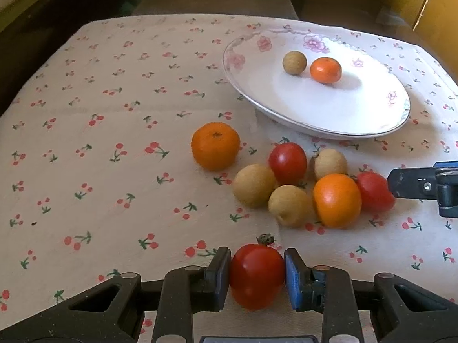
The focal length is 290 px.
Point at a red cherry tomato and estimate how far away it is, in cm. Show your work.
Pixel: (256, 276)
Opposite edges: (257, 244), (257, 310)
Size in the image = 310 - 244 = 66 px
Actual size ≈ 3.3 cm
Distance = focal length · actual size / size in the image = 290 · 3.3 / 66 = 14.5 cm
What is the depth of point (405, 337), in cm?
5.7
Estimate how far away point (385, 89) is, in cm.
28.1
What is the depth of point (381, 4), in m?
1.152
